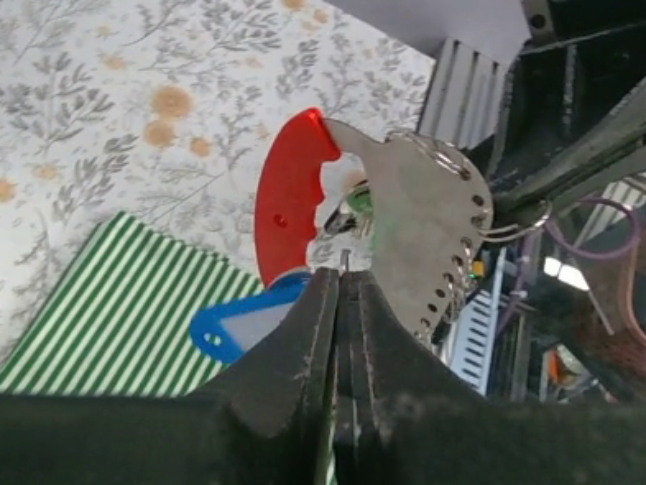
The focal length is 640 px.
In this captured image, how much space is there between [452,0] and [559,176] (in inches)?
25.76

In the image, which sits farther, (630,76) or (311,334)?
(630,76)

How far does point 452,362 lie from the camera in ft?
1.96

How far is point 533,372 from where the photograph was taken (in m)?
0.62

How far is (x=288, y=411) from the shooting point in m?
0.07

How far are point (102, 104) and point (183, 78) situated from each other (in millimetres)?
86

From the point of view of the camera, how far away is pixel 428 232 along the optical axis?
0.20 m

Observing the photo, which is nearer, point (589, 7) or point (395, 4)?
point (589, 7)

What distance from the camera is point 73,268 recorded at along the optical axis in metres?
0.50

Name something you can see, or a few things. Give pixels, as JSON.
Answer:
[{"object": "keyring", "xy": [421, 217]}]

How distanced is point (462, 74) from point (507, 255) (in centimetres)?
25.4

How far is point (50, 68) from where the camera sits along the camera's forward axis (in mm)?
589

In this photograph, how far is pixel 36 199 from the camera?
1.737 feet

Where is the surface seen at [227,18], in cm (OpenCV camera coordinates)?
(-10.5, -24.7, 69.4)

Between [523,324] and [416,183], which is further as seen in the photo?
[523,324]

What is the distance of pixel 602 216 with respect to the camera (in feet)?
2.52

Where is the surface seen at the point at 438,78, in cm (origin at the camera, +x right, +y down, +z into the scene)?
(14.2, -20.3, 77.4)

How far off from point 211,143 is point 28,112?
0.16 m
